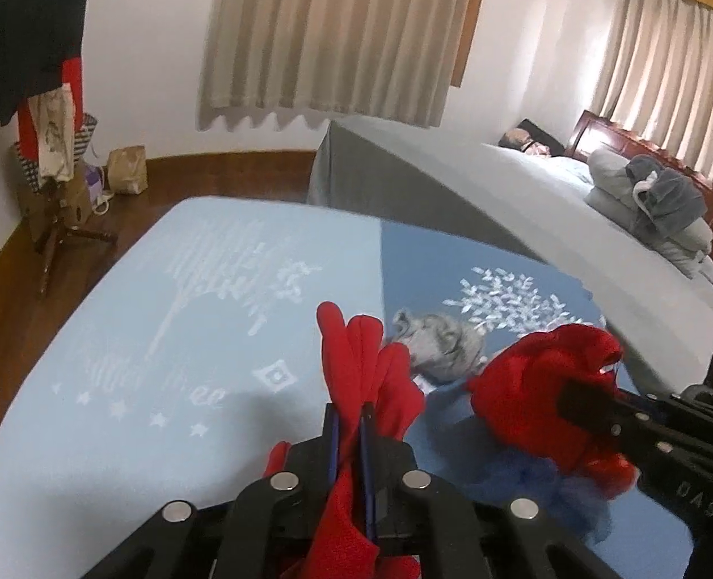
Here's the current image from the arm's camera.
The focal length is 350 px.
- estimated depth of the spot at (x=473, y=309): 33.9 cm
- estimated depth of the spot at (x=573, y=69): 211.0 cm
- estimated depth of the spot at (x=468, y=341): 24.0 cm
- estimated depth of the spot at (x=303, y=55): 159.1 cm
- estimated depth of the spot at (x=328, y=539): 6.1 cm
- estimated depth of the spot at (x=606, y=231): 105.3 cm
